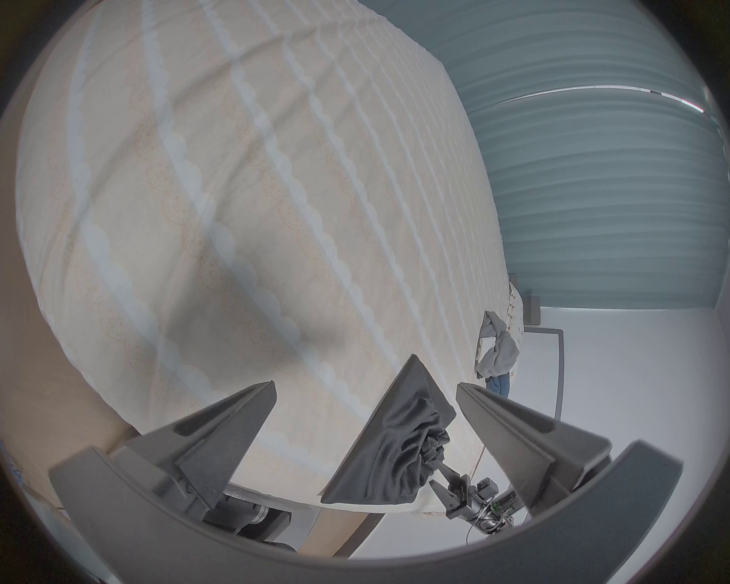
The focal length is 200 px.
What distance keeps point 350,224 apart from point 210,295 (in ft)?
0.473

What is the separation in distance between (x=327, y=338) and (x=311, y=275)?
6.0 centimetres

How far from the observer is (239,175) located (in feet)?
0.388

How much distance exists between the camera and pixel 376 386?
0.228m

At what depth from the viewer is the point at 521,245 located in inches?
49.57

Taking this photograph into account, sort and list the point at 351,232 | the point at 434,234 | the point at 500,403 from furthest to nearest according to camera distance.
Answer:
the point at 434,234 > the point at 351,232 > the point at 500,403

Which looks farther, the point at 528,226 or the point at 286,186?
the point at 528,226

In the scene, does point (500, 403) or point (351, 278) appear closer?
point (500, 403)

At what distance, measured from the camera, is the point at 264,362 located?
0.450 ft

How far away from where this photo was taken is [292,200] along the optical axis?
15.1 cm

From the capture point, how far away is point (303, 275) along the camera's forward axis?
0.162 meters

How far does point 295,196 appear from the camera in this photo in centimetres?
15.3

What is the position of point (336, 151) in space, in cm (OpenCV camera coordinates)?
(-2.9, -15.0, 18.1)

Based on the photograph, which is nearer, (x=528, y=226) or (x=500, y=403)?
(x=500, y=403)

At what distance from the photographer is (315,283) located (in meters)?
0.171

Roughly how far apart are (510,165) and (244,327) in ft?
5.270

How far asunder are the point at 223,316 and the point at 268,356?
1.81 inches

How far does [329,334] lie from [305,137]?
0.192m

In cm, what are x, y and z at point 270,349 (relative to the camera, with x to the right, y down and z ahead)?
(-7.2, 4.4, 14.1)

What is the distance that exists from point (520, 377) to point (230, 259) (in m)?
1.706

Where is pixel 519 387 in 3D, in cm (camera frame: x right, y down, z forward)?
(110.1, 66.7, 107.4)

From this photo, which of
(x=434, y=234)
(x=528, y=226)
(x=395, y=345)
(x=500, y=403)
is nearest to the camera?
(x=500, y=403)

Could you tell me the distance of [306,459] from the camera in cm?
15.7
